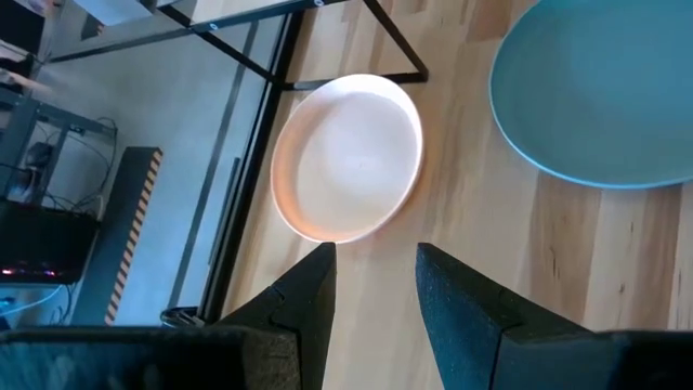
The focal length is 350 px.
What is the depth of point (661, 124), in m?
0.249
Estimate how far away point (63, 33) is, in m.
3.976
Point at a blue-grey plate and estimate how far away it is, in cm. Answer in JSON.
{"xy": [592, 72], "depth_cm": 28.1}
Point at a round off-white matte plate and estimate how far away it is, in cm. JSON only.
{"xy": [348, 156], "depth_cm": 39.0}
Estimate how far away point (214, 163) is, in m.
1.957
